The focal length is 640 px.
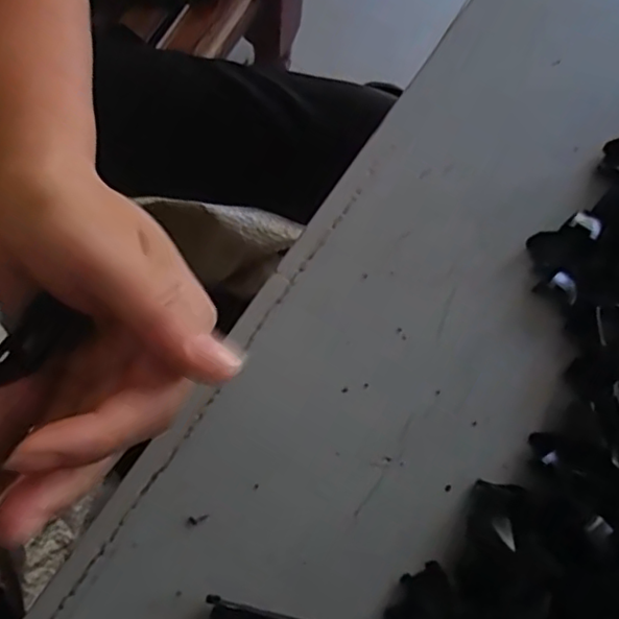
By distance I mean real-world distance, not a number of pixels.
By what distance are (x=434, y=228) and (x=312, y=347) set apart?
0.09m

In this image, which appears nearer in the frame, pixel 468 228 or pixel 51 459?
pixel 51 459

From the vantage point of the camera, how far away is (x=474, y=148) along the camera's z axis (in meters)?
0.34

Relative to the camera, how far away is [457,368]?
0.31 m

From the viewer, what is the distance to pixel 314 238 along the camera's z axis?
323mm

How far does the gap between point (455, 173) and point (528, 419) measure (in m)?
0.13

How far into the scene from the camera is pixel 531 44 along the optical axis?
355mm

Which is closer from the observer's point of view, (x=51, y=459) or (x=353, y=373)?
(x=51, y=459)

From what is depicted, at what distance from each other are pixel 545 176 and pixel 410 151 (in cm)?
7.2

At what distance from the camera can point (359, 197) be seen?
328mm

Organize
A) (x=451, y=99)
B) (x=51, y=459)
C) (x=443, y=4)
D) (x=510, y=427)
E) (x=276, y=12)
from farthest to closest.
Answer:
(x=443, y=4), (x=276, y=12), (x=451, y=99), (x=510, y=427), (x=51, y=459)

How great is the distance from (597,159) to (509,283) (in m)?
0.09

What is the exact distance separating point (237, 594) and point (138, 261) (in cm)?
16.5

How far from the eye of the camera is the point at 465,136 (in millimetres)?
342

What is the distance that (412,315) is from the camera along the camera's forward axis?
31.6 cm

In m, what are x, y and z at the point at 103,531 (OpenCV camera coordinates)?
(-0.091, 0.099, 0.283)

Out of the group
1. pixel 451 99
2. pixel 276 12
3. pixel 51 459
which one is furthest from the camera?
pixel 276 12

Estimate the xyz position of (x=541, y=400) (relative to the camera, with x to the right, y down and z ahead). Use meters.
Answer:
(0.112, 0.044, 0.313)

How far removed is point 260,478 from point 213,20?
498 mm

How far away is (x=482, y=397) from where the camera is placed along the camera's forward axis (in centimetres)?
31.2

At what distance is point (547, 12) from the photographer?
1.188 ft

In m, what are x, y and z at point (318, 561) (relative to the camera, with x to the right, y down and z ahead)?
(0.004, 0.112, 0.287)

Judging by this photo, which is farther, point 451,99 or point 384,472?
point 451,99
